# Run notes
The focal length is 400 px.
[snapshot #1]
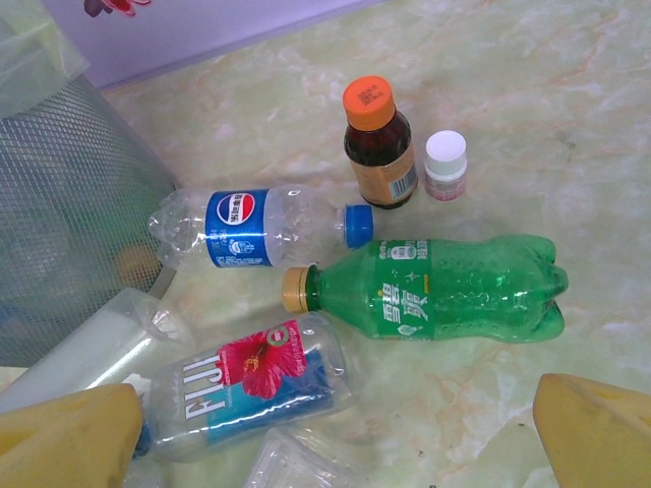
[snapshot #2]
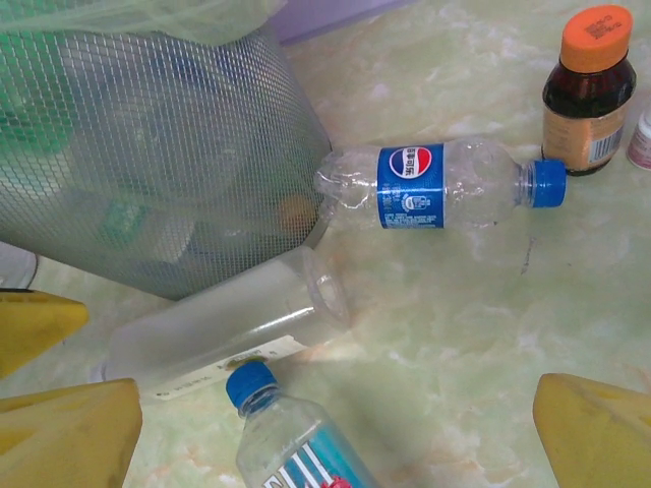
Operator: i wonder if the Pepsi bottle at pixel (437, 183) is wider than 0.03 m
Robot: yes
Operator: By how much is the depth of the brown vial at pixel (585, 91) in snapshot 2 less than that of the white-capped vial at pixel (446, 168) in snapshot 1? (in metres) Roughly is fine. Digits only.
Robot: 0.05
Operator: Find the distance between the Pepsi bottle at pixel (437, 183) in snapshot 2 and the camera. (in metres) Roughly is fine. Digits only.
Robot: 0.24
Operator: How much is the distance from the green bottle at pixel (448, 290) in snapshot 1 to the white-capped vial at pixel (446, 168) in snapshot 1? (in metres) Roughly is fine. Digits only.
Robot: 0.09
